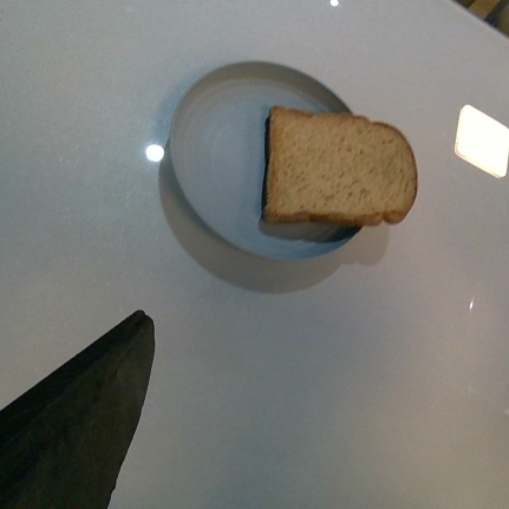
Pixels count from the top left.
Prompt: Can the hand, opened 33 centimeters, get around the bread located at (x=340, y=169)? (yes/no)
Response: Yes

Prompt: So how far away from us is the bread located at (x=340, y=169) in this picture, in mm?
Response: 418 millimeters or so.

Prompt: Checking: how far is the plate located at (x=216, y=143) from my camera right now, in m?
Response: Its depth is about 0.416 meters.

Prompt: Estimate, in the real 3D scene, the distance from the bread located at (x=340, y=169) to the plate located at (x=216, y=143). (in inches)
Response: Roughly 4.4 inches in a straight line.

